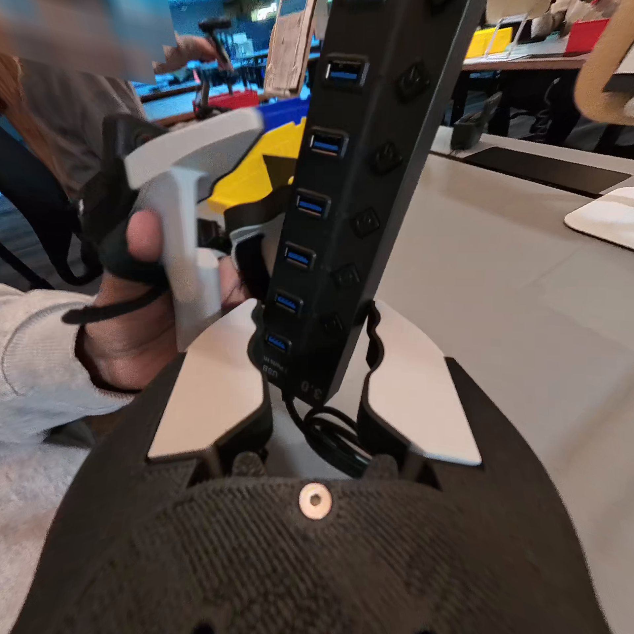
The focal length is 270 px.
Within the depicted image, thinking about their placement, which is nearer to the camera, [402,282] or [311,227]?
[311,227]

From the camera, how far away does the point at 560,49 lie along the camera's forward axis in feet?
4.728

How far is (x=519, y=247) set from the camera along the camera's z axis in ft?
1.145

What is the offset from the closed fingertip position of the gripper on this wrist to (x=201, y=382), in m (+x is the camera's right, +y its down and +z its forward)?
(-0.035, 0.027, -0.065)

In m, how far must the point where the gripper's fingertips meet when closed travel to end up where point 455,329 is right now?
0.194

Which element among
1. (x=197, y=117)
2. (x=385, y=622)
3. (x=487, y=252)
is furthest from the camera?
(x=197, y=117)

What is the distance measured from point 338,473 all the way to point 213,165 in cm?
20.7

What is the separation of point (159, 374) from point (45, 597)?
0.049 m

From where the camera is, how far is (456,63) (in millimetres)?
85

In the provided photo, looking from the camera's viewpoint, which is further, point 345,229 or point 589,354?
point 589,354

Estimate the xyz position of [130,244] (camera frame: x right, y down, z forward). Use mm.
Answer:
(-74, -29, 106)

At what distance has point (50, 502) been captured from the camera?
0.631ft

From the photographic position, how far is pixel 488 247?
0.358 metres

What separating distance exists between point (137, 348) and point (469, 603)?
170mm

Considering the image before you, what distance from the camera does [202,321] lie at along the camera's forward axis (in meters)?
0.115

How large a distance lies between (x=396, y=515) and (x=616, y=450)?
0.244 m

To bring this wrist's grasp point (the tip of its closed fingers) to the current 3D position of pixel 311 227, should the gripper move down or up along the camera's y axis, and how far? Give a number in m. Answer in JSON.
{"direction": "up", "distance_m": 0.030}

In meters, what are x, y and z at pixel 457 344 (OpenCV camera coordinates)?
(0.138, 0.027, 0.261)

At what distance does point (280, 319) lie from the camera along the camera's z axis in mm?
129

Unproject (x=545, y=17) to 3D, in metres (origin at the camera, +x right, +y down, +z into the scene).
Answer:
(1.434, -1.875, 1.666)

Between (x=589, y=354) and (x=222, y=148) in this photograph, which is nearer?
(x=222, y=148)

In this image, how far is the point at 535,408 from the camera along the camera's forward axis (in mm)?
211

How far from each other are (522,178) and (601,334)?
37.8cm

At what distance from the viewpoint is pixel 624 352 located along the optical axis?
23.2cm

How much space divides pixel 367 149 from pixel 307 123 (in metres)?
0.026

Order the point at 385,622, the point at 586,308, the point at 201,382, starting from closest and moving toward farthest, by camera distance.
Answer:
1. the point at 385,622
2. the point at 201,382
3. the point at 586,308

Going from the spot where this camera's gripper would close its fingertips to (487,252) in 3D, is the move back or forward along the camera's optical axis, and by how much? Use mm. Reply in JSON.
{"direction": "forward", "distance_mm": 206}
